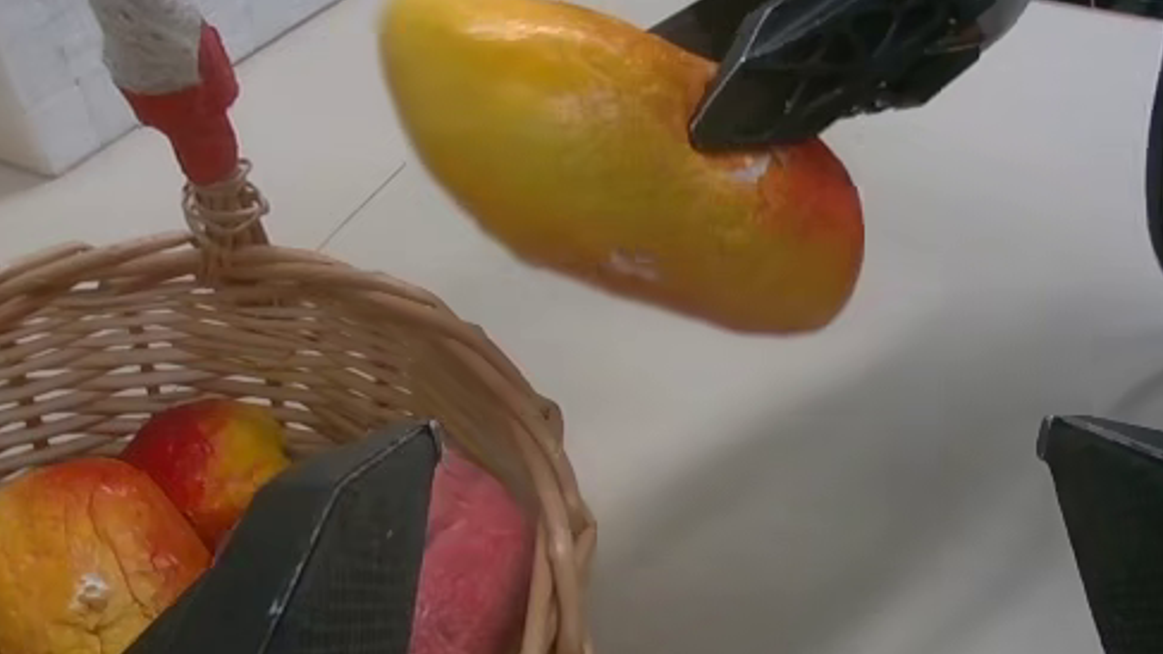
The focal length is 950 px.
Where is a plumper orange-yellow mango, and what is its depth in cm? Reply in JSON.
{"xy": [543, 108], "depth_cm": 16.6}
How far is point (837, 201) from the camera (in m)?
0.199
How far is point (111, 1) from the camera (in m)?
0.175
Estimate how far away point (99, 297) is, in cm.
24.5
